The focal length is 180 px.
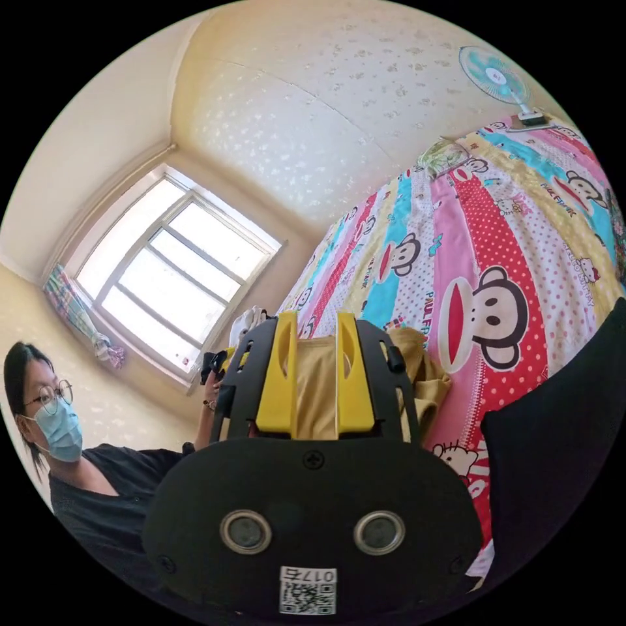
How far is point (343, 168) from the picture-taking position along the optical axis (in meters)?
1.034

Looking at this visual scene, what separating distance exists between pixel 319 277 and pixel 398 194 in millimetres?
622

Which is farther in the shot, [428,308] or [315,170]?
[315,170]

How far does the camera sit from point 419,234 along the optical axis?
46.0 centimetres

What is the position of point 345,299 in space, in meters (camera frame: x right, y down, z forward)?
(0.116, -0.062, 0.598)

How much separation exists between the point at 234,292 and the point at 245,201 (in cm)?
96.2

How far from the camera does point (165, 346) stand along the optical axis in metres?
1.281

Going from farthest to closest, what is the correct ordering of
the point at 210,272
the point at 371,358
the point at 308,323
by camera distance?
the point at 210,272
the point at 308,323
the point at 371,358

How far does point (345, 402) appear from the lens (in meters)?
0.066

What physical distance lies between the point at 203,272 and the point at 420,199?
176.8 centimetres

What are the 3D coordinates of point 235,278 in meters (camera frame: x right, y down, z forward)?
(-0.736, -0.391, 1.669)

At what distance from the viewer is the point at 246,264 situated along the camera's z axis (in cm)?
175.8

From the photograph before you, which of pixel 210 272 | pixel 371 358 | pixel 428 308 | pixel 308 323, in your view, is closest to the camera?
pixel 371 358

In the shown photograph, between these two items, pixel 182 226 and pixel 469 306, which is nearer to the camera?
pixel 469 306

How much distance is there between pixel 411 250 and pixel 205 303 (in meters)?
1.659

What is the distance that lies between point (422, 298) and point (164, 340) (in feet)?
5.921

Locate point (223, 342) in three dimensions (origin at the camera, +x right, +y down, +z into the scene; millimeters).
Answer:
(-757, 204, 1460)

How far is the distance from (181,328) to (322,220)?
5.326ft

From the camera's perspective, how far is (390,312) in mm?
405

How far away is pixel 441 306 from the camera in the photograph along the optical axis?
0.940 feet

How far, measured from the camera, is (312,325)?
699 mm

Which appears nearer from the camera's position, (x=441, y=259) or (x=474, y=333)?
(x=474, y=333)

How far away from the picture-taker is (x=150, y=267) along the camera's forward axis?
1293 mm
